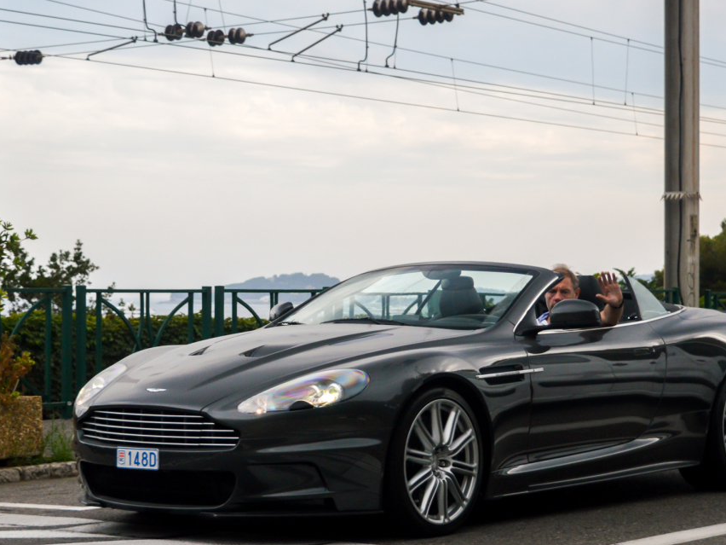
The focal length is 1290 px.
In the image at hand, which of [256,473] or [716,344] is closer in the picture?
[256,473]

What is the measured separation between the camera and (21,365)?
1032 centimetres

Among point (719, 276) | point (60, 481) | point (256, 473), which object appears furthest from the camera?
point (719, 276)

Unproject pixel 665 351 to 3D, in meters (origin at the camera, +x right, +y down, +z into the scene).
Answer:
(1.84, 0.48, 7.87)

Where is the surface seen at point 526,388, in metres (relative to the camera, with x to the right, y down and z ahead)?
(0.87, 0.62, 6.90)

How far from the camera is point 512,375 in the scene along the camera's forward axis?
6855mm

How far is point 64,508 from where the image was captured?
7820 millimetres

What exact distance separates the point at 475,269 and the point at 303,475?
2.10 meters

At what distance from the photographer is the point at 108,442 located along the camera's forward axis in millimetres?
6391

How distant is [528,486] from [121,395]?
2226mm

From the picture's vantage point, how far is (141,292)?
14.1m

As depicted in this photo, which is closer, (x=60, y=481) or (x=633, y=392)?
(x=633, y=392)

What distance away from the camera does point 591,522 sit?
6.95 metres

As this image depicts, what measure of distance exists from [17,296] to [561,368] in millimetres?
6991

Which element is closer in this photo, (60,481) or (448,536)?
(448,536)

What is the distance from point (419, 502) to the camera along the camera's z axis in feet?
20.8

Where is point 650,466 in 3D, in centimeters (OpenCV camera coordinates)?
(171, 115, 772)

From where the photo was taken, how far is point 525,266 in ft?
25.4

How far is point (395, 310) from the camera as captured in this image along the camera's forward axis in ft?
24.9

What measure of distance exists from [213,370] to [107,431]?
61 cm

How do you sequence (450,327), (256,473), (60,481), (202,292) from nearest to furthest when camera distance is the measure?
1. (256,473)
2. (450,327)
3. (60,481)
4. (202,292)

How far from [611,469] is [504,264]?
53.4 inches

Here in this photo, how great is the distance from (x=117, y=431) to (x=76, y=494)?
2663 millimetres
